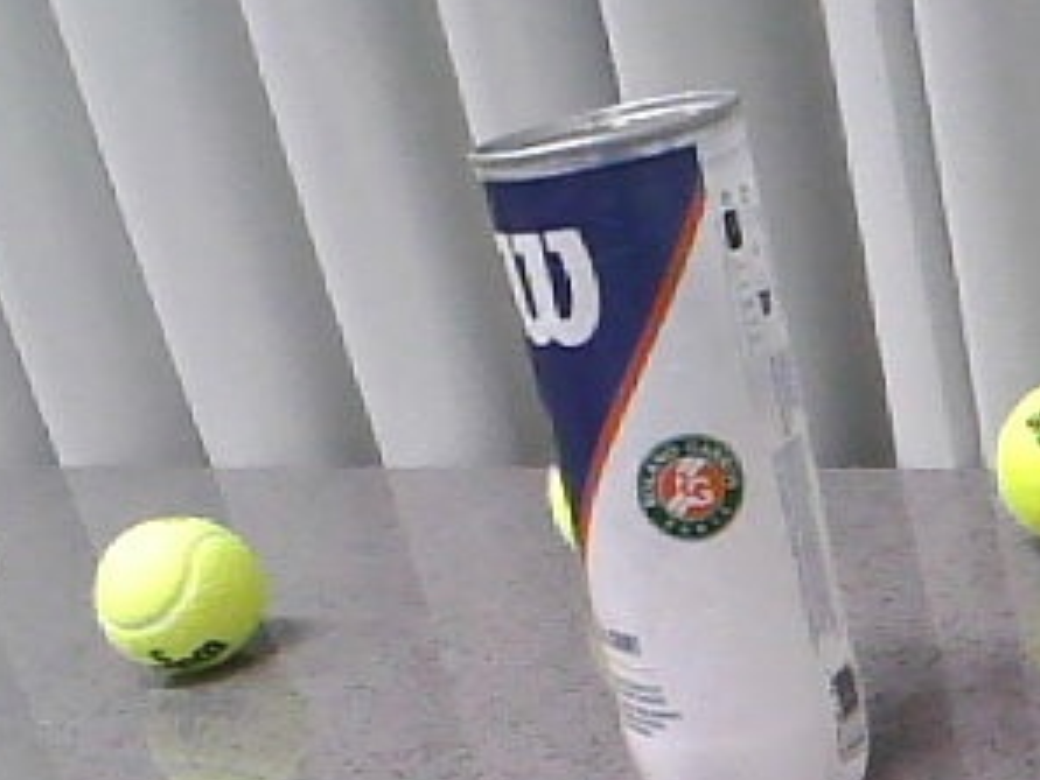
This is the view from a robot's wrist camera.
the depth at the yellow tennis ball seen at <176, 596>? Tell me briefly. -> Somewhere near 70.8cm.
